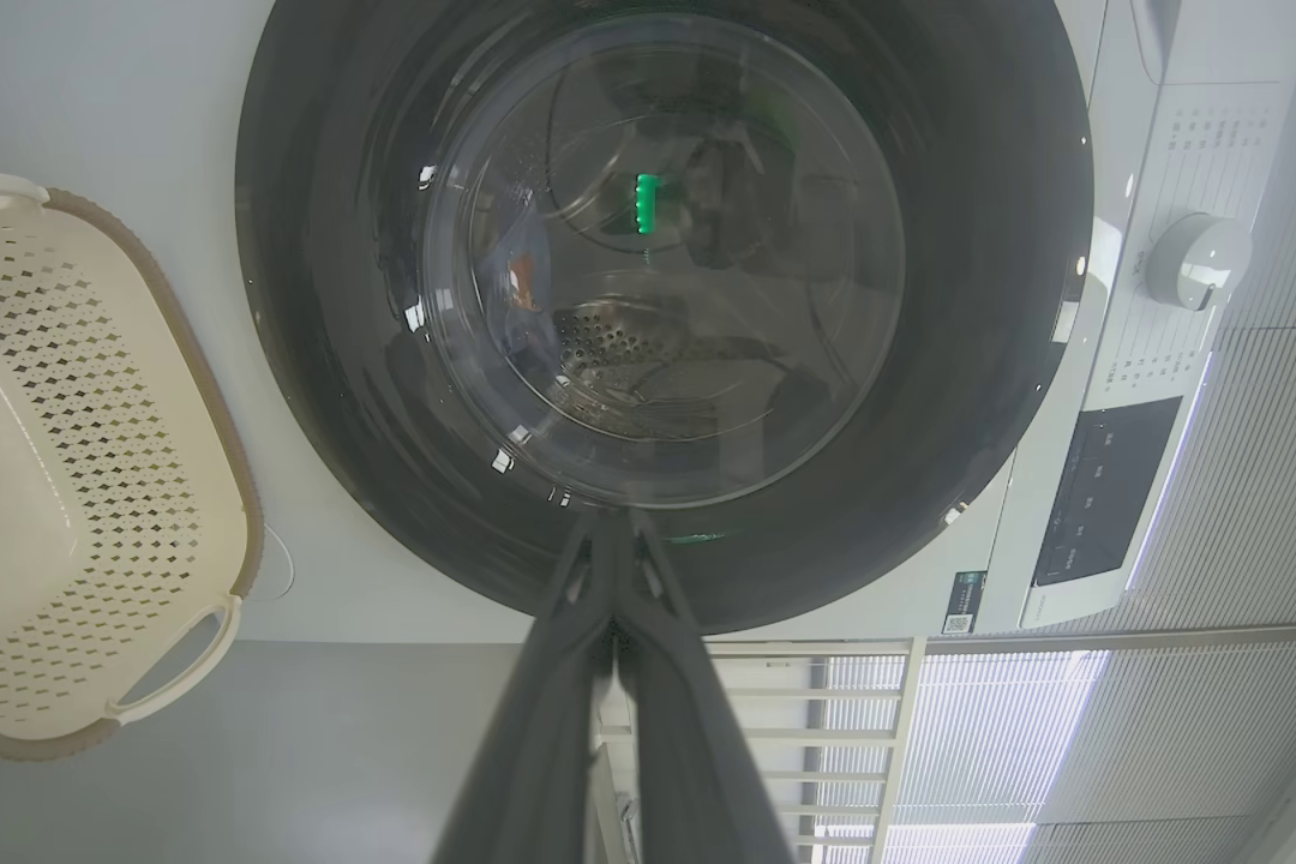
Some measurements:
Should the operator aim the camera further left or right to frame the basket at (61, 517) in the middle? left
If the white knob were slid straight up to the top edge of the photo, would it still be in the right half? yes
